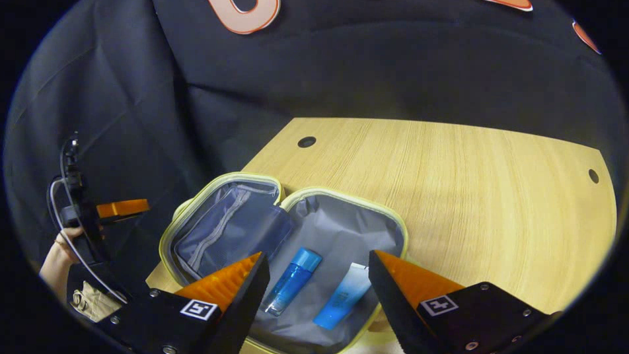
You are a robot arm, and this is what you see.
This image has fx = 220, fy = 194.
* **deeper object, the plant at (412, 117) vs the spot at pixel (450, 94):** Not in this picture.
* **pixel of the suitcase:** (344, 226)
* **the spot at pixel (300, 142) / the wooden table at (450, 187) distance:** 43.3 cm.
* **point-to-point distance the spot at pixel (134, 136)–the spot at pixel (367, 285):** 89.3 cm.
